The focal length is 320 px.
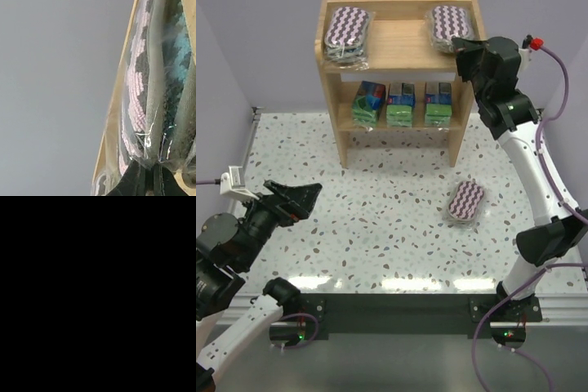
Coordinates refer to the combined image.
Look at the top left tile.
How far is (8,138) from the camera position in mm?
641

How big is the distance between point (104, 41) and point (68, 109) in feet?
0.542

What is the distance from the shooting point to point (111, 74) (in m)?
0.507

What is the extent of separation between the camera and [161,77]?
13.9cm

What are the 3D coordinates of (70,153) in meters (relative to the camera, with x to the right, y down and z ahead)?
(-0.055, 0.116, 0.674)

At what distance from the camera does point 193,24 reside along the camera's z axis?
112 mm

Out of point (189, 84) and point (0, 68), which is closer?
point (189, 84)

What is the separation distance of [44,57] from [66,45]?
41 mm

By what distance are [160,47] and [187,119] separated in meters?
0.036

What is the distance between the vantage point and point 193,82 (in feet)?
0.432

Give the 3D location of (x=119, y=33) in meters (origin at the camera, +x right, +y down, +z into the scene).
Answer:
(0.031, -0.086, 0.448)

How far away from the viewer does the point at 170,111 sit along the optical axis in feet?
0.440

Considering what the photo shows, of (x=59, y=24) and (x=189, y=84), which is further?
(x=59, y=24)

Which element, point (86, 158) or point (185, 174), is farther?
point (86, 158)

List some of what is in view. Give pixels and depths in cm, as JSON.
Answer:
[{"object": "oval sponge", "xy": [148, 76], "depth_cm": 14.3}]

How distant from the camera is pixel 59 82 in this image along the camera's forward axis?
527 millimetres

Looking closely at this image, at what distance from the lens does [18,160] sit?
2.276ft

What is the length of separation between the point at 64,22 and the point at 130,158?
325 millimetres
